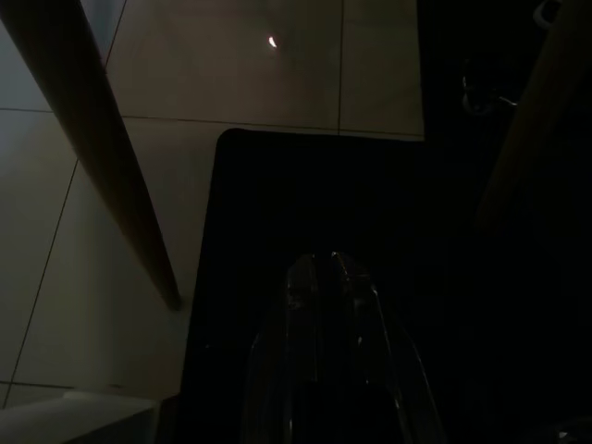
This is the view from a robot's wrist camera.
Estimate depth: the table leg @ column 103, row 157. In mm, please. Don't use digits. -> Three hundred thirty-six millimetres
How far is the spot at pixel column 483, row 201 from where the picture was taken, in mm? Don't use digits. -> Seven hundred thirty-three millimetres
which of the spot at pixel column 149, row 253 and the spot at pixel column 182, row 358 does the camera see from farther away -> The spot at pixel column 182, row 358
Depth to the spot at pixel column 185, row 339, please. In mm, please. Don't use digits. -> Seven hundred twenty-nine millimetres
What depth would a depth sensor at the camera report for the spot at pixel column 18, row 272, in mm? Don't use digits. -> Seven hundred seventy-seven millimetres
